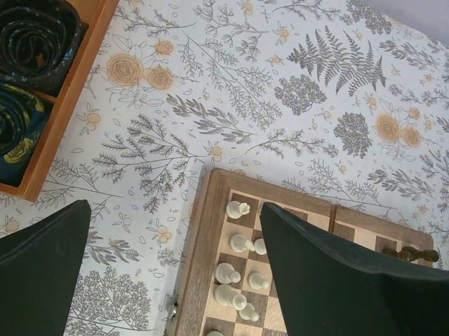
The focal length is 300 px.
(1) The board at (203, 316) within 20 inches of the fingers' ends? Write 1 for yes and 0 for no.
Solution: 1
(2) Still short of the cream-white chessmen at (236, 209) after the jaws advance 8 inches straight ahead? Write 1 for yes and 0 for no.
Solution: 0
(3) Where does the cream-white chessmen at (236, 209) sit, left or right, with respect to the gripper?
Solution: right
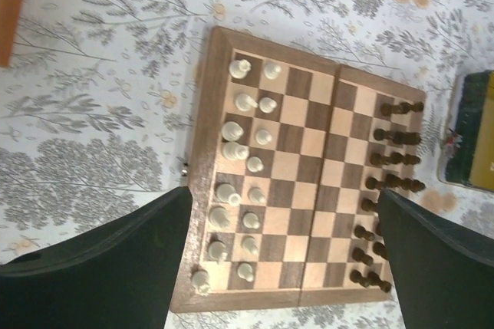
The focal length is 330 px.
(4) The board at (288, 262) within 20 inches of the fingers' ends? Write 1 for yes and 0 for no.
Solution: 1
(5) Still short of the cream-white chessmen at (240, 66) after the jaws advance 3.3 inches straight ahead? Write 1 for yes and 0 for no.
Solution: 1
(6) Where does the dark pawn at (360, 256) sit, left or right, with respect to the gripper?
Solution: right
